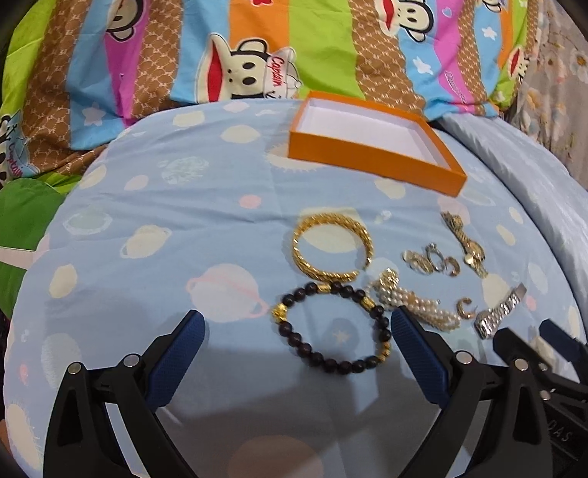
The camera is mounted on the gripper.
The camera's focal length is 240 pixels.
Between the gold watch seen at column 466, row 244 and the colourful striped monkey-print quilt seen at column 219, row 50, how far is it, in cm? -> roughly 50.6 centimeters
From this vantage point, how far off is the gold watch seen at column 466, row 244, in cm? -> roughly 17.9 centimeters
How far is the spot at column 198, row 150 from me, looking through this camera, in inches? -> roughly 9.6 inches
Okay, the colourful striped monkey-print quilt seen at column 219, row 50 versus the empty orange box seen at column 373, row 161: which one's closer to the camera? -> the empty orange box
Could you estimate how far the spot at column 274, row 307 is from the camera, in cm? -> roughly 13.6 centimeters
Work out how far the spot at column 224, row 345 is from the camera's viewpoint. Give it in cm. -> roughly 11.8 centimeters
